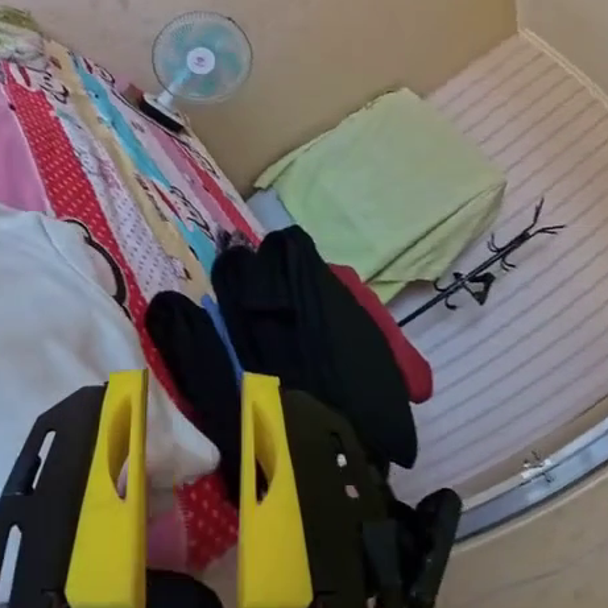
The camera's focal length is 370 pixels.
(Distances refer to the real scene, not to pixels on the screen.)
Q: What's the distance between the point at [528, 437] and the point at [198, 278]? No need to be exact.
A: 220 cm
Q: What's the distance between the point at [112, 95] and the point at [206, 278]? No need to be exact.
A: 88 cm
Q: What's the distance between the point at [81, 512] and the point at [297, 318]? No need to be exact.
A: 41 cm
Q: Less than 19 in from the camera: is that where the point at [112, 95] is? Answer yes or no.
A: No
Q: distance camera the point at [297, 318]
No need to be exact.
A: 47 cm
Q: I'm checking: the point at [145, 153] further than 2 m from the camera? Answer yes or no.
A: No
